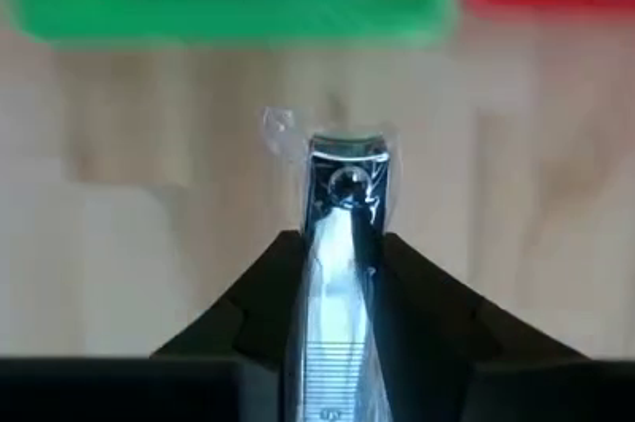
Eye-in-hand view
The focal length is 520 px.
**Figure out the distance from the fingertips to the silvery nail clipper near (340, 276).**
14 mm

